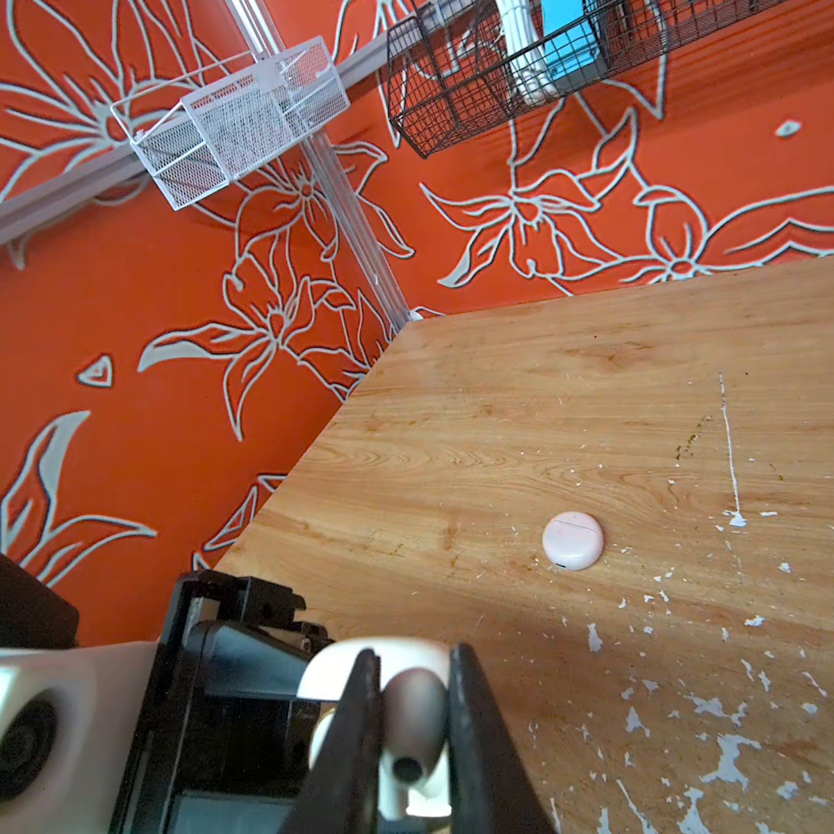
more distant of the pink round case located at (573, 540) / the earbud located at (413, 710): pink round case
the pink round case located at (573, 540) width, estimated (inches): 2
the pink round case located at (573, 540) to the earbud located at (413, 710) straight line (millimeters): 343
